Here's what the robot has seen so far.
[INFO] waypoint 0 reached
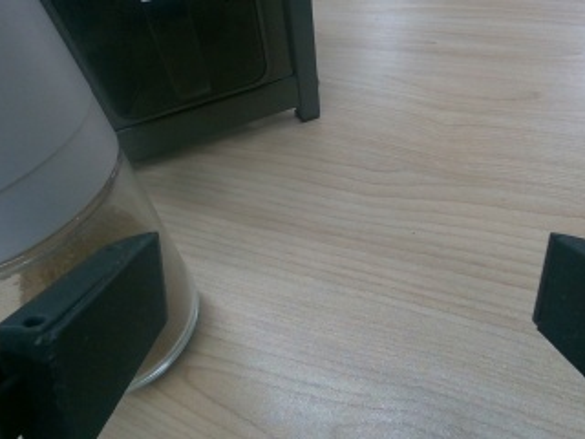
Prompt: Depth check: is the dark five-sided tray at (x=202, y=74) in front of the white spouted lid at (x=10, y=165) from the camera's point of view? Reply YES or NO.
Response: NO.

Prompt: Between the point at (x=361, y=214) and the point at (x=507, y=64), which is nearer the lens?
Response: The point at (x=361, y=214).

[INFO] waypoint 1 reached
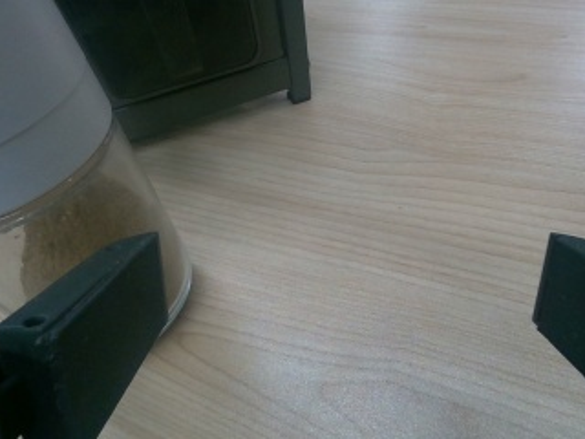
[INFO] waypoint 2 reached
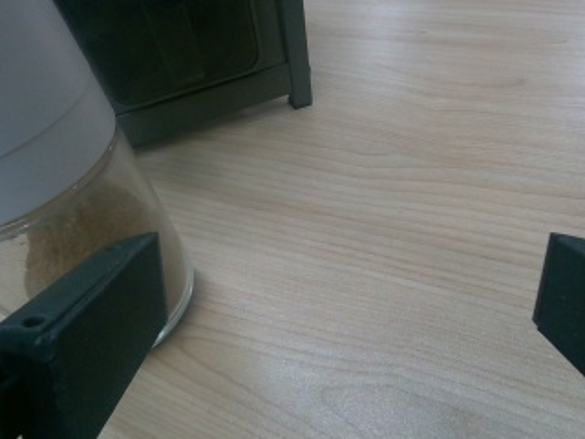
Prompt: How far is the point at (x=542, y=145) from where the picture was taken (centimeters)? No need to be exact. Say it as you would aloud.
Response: Fourteen centimetres.

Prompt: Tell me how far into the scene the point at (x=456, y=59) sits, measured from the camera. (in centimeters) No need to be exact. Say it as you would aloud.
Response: Eighteen centimetres.

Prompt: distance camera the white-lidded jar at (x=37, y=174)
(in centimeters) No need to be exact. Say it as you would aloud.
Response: Six centimetres.

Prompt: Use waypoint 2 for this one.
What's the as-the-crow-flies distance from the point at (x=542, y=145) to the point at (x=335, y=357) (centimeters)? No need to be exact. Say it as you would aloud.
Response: Eleven centimetres.

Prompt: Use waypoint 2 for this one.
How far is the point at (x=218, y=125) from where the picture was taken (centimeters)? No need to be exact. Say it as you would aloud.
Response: Seventeen centimetres.

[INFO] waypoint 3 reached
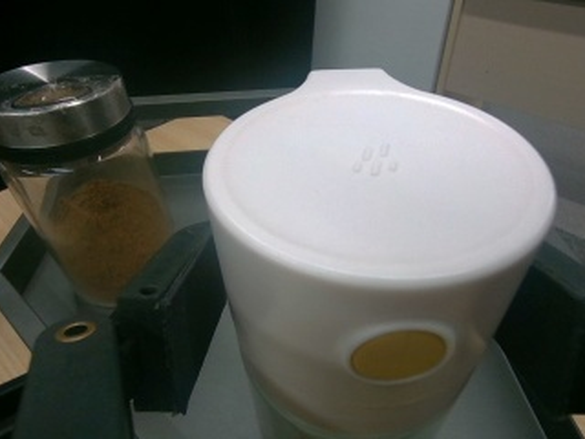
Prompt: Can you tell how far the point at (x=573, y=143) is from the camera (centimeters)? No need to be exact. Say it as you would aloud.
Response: One hundred eighty centimetres.

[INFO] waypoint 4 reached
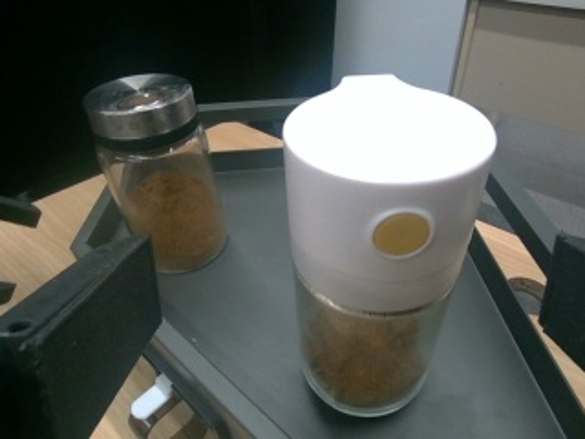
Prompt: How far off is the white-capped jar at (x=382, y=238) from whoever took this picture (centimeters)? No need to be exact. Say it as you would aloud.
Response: Ten centimetres.

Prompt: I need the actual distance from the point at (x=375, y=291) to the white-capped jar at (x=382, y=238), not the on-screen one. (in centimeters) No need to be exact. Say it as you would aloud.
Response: Two centimetres.

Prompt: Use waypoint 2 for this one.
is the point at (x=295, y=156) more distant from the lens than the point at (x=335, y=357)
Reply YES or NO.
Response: YES.

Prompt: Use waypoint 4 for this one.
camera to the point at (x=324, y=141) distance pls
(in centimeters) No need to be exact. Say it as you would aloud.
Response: Eleven centimetres.

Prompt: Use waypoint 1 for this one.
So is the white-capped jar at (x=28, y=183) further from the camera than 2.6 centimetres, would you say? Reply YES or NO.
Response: YES.

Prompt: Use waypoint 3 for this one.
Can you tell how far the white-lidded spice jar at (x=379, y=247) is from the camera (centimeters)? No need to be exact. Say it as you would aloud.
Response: Five centimetres.

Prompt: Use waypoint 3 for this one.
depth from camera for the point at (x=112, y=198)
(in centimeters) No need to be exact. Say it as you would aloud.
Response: Seventeen centimetres.

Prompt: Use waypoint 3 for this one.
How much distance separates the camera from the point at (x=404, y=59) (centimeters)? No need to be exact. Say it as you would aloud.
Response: One hundred fifty-six centimetres.

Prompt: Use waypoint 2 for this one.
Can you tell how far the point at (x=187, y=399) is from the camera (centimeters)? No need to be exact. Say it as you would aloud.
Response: Nine centimetres.

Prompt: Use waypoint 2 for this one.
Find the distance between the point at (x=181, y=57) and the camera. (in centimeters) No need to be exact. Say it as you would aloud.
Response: Twelve centimetres.

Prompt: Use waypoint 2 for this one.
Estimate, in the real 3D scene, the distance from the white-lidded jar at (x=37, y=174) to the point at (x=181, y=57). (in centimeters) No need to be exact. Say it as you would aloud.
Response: Seven centimetres.

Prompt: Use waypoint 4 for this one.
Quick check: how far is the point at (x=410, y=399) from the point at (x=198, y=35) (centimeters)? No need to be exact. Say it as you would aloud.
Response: One hundred nine centimetres.

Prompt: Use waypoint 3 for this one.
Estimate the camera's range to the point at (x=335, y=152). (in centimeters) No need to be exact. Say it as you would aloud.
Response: Six centimetres.

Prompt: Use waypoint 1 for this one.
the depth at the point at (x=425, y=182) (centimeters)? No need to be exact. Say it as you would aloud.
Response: Thirteen centimetres.

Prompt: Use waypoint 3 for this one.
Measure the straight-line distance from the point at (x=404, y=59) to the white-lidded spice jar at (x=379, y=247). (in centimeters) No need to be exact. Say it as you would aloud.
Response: One hundred seventy-one centimetres.

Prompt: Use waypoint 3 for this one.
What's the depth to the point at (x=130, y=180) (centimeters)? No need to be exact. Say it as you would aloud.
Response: Eighteen centimetres.

